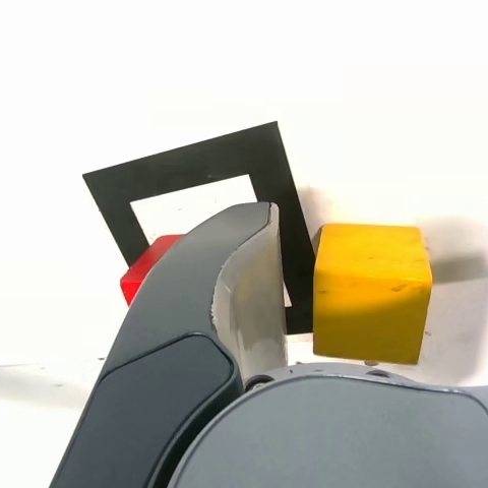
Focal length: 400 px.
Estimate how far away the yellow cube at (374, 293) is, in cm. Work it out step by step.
True span ≈ 4.0 cm
Endpoints: (313, 292), (430, 295)
Span in pixels = √((430 - 313)² + (295 - 292)²) = 117 px
Depth = focal length × true span / span in pixels = 400 × 4.0 / 117 = 13.7 cm
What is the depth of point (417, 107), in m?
0.143
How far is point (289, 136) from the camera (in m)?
0.157
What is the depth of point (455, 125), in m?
0.143
